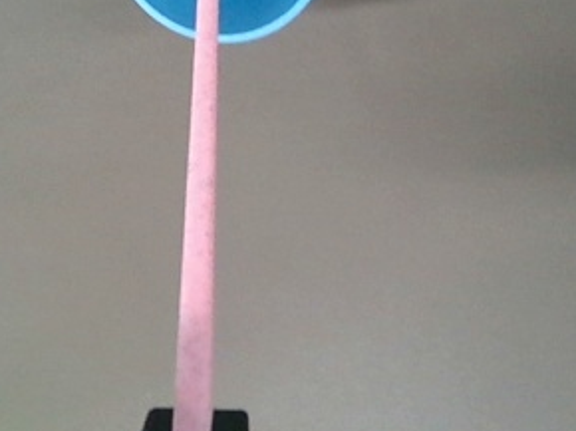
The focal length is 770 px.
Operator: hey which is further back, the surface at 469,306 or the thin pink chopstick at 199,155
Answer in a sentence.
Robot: The surface at 469,306 lies farther out.
